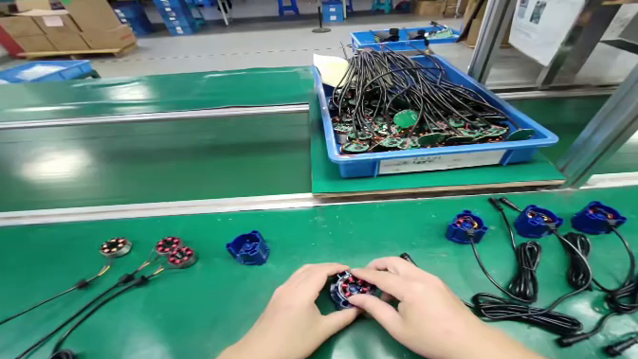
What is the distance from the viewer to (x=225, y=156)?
90.8 centimetres

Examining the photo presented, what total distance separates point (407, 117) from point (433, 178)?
16.1cm

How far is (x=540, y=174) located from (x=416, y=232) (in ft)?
0.862

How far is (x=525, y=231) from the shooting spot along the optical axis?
0.438 m

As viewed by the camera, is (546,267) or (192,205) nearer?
(546,267)

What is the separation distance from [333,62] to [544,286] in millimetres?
797

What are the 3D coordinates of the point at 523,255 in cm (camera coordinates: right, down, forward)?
(28.7, 14.1, 40.3)

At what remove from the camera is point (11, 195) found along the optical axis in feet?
4.703

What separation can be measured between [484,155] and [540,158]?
126 millimetres

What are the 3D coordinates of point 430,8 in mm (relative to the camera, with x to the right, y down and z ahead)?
(1730, -3506, 4263)

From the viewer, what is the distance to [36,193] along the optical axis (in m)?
1.359

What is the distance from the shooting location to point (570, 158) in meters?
0.465

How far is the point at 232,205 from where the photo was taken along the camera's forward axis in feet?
1.852

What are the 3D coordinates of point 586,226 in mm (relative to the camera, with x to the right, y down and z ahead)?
(409, 95, 426)

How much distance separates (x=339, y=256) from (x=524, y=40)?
1.017 m

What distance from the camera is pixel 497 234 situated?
0.454 metres

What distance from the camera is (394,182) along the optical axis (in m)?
0.507

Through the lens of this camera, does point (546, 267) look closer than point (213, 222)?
Yes

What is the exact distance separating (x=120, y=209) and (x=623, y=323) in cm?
78.2

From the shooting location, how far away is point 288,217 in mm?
523
